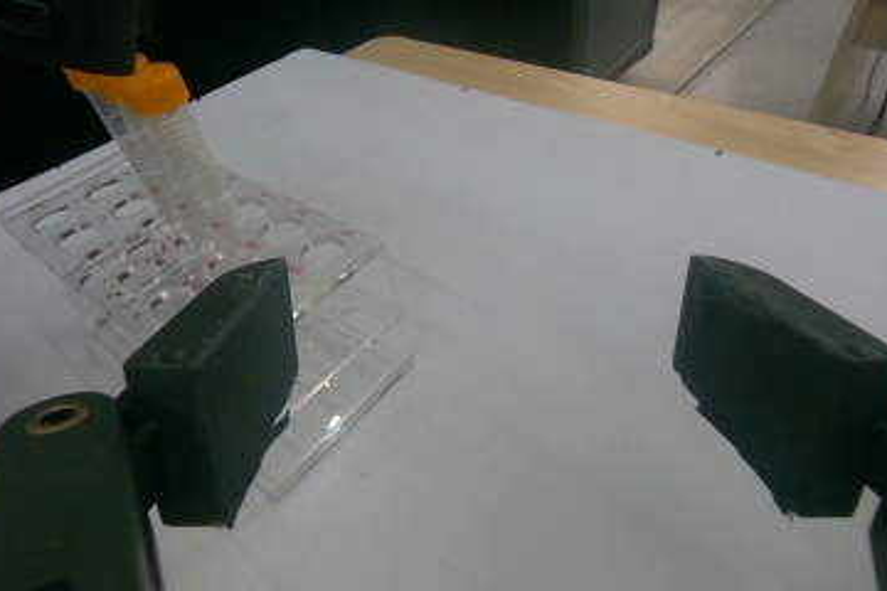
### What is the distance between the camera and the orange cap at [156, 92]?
About 0.186m.

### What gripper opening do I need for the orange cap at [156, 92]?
Approximately 0.021m.

